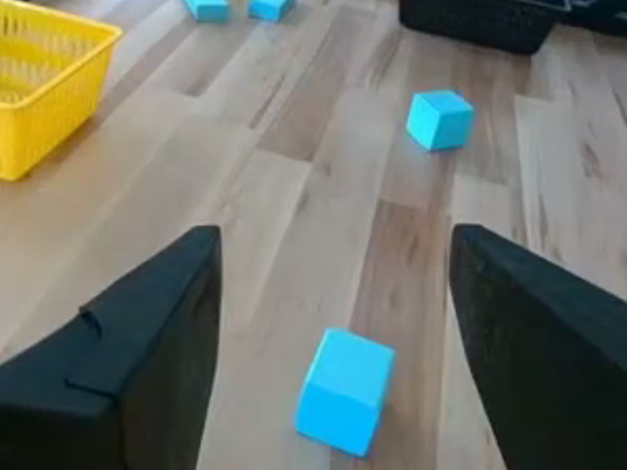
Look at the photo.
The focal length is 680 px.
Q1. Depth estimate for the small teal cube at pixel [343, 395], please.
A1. Approx. 24.9 centimeters.

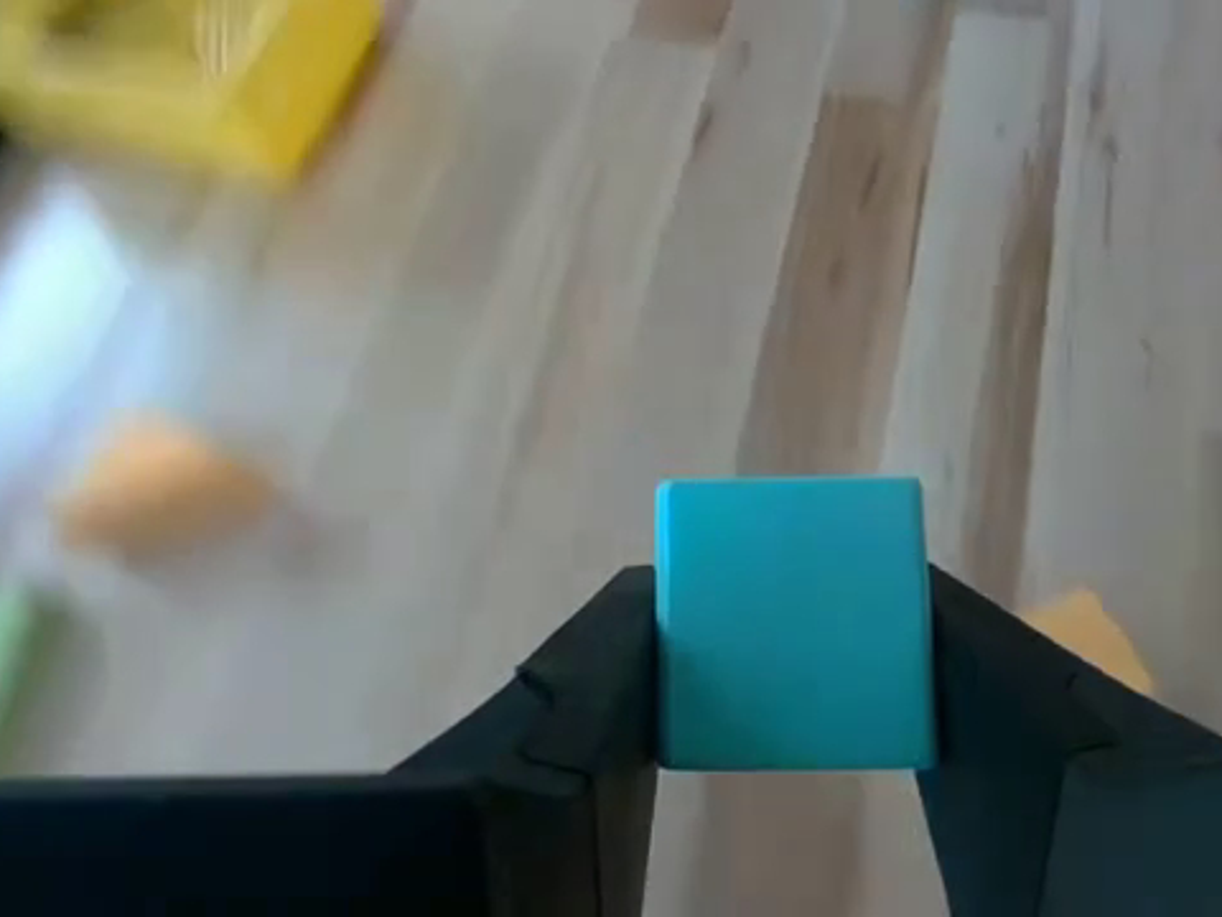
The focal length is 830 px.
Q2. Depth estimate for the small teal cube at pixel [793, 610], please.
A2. Approx. 8.7 centimeters.

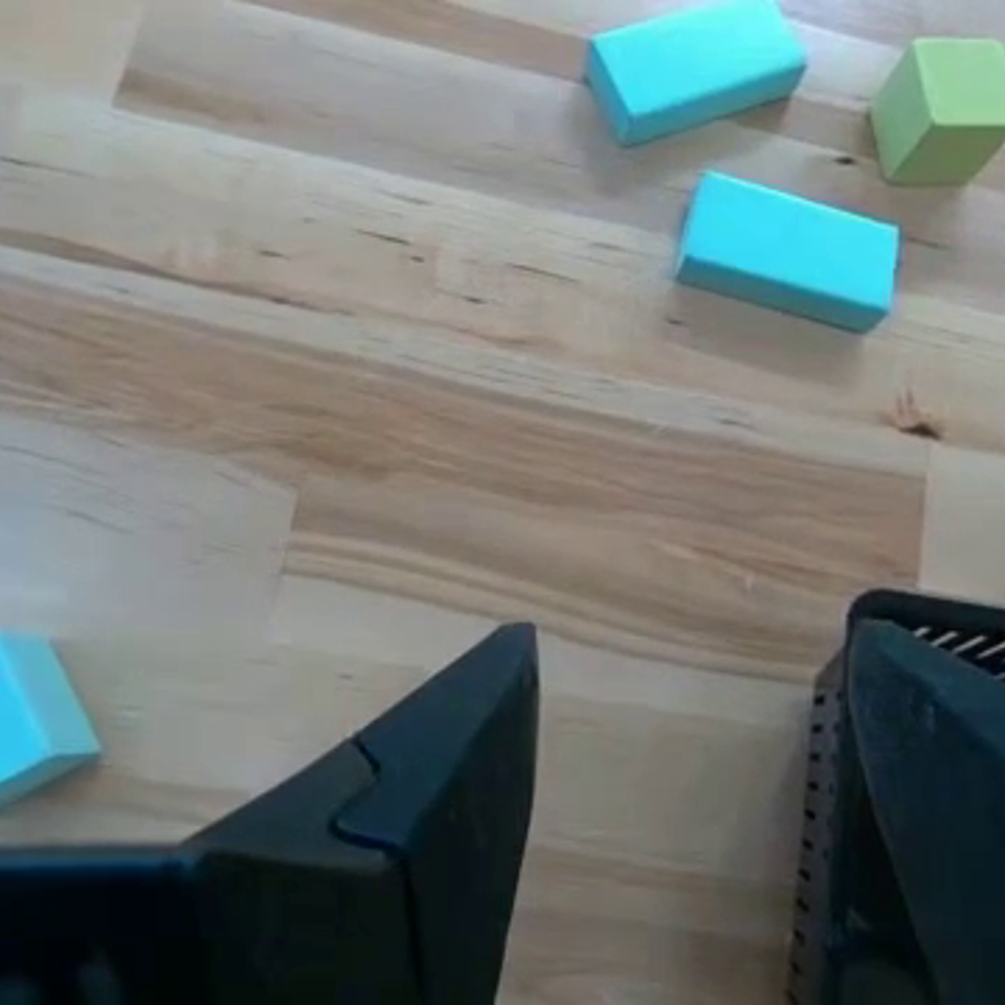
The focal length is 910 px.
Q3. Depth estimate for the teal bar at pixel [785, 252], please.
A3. Approx. 26.0 centimeters.

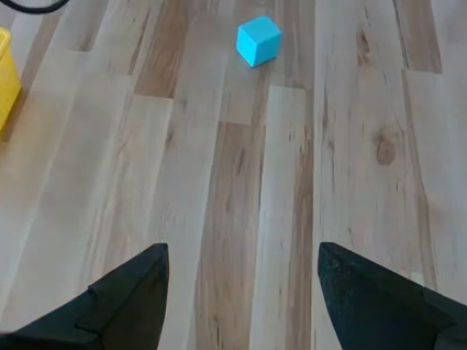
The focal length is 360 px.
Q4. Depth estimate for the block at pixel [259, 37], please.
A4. Approx. 33.4 centimeters.

